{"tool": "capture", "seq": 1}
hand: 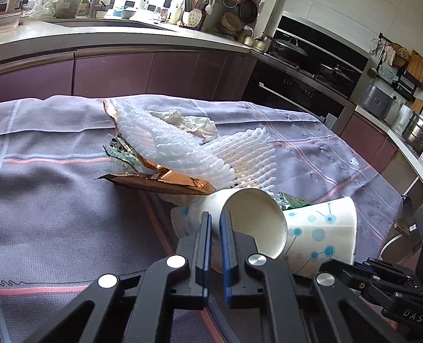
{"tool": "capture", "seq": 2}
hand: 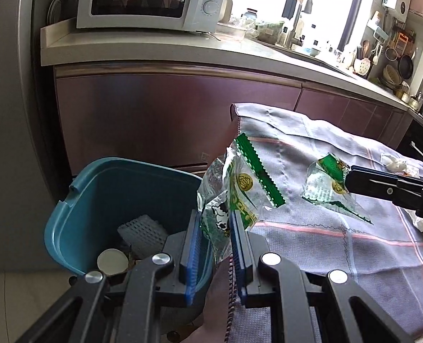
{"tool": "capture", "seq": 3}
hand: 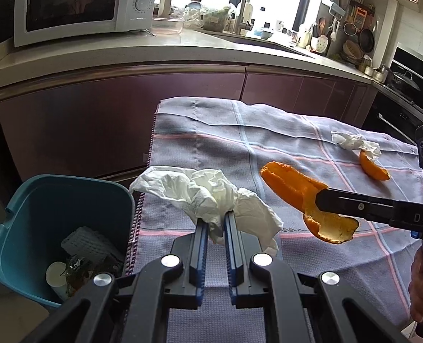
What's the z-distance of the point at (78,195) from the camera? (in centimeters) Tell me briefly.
About 29.4 cm.
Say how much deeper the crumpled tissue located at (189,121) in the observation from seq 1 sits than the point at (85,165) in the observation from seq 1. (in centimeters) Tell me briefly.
8.3 cm farther.
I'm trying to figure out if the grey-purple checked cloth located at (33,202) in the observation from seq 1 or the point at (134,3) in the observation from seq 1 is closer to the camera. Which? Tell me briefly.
the grey-purple checked cloth located at (33,202) in the observation from seq 1
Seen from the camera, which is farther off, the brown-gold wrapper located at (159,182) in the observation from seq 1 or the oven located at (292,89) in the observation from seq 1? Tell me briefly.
I'd go with the oven.
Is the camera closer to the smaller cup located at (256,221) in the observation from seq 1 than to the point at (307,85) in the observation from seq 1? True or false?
true
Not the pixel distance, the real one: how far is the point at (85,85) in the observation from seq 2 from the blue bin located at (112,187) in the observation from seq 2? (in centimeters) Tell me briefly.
Somewhere around 26.5 cm.
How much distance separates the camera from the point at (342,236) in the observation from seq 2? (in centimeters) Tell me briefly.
The camera is 21.0 cm from the point at (342,236) in the observation from seq 2.
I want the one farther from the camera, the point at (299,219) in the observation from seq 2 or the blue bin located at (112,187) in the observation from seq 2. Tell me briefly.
It would be the blue bin located at (112,187) in the observation from seq 2.
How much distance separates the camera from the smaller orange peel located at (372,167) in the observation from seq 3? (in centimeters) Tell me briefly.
32.4 cm from the camera.
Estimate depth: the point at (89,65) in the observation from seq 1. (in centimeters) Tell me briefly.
I'd estimate 51.9 cm.
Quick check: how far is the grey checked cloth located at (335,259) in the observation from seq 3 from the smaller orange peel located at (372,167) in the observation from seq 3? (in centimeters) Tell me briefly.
Roughly 23.1 cm.
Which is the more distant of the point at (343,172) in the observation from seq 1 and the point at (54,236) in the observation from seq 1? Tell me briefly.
the point at (343,172) in the observation from seq 1
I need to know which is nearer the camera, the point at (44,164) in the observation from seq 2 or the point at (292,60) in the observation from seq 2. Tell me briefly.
The point at (44,164) in the observation from seq 2, it seems.
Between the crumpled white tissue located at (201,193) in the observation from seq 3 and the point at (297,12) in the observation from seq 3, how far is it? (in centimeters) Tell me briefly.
That's roughly 200.8 cm.
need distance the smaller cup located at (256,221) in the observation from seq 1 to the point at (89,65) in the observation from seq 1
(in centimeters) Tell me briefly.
My estimate is 63.9 cm.
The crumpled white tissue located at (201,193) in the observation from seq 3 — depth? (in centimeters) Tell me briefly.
Its depth is about 11.6 cm.
